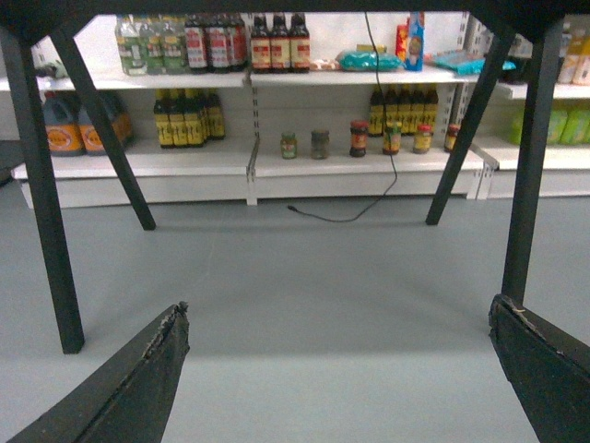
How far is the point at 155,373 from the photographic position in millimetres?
81

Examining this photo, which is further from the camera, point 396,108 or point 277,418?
point 396,108

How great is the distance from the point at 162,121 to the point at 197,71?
287mm

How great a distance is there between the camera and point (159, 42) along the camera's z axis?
1336mm

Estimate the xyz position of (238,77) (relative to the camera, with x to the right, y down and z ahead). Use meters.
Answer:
(-0.227, -0.535, 1.333)

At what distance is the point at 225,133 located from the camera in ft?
5.752

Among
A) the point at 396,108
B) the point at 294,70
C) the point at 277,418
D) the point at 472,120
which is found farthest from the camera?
the point at 396,108

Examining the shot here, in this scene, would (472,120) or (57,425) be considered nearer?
(57,425)

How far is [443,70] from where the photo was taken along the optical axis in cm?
138.7

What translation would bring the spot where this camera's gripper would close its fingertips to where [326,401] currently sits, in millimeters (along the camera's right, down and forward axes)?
(44, 346, 682)

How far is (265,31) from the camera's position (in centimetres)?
131.7

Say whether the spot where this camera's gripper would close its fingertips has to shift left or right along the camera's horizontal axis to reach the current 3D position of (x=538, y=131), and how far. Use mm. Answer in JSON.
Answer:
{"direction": "right", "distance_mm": 483}

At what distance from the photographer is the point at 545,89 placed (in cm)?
74.2

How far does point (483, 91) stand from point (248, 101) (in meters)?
1.036

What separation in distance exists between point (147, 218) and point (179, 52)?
61.9cm

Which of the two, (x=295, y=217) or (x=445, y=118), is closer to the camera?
(x=295, y=217)

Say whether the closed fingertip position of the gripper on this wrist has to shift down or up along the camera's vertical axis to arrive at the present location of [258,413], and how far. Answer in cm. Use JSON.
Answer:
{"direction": "down", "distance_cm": 36.1}

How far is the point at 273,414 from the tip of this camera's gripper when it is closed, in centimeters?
75.4

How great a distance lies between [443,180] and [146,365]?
51.00 inches

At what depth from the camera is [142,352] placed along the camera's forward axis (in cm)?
7.9

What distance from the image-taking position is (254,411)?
0.765 meters

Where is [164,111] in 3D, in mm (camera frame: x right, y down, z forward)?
(-568, -482, 1544)

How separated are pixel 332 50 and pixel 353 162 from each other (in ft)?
1.748

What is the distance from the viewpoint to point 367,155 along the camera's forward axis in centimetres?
154.3

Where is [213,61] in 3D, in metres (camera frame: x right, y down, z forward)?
(-0.332, -0.626, 1.403)

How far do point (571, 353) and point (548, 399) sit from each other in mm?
13

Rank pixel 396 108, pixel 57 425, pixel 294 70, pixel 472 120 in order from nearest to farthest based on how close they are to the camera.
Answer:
1. pixel 57 425
2. pixel 472 120
3. pixel 294 70
4. pixel 396 108
